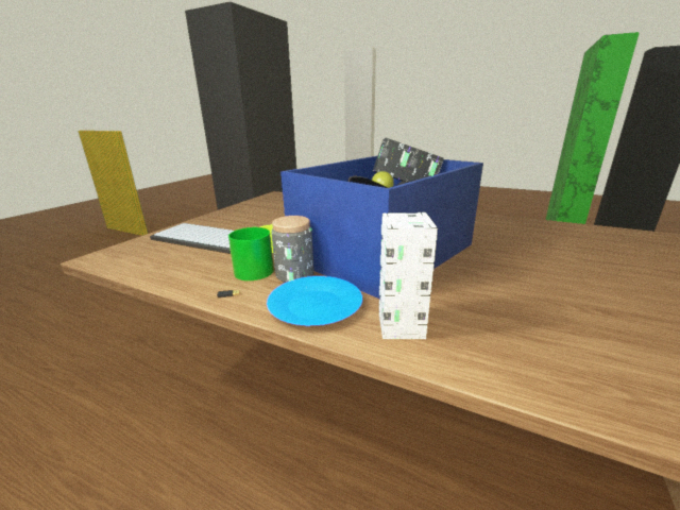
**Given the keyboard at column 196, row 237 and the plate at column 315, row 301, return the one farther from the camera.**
keyboard

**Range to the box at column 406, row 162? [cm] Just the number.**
88.1

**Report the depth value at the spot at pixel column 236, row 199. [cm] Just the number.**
208.1

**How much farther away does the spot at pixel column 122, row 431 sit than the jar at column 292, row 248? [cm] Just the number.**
48.1

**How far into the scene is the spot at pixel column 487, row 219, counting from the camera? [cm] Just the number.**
113.8

